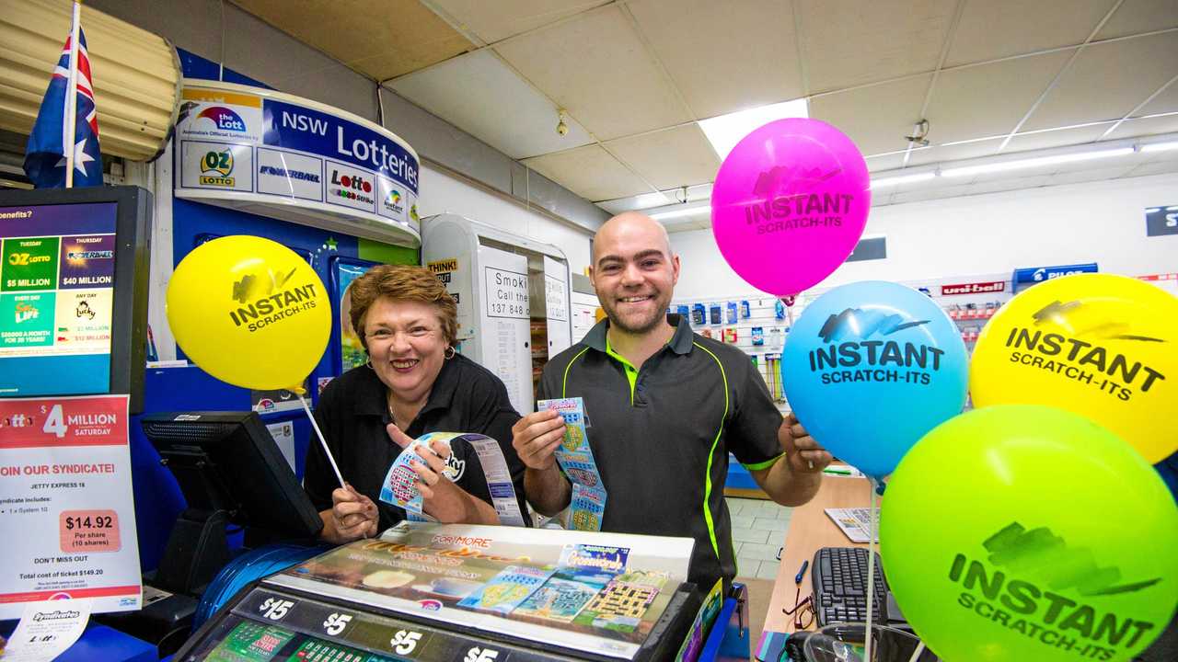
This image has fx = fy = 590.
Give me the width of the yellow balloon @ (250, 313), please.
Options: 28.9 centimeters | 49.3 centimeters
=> 28.9 centimeters
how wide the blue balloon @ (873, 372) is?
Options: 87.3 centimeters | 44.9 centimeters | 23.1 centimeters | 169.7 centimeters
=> 23.1 centimeters
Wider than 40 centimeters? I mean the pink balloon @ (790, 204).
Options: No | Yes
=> No
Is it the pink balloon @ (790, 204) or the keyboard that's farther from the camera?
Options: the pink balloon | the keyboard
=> the keyboard
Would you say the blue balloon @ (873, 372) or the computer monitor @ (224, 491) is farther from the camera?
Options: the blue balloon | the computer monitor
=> the computer monitor
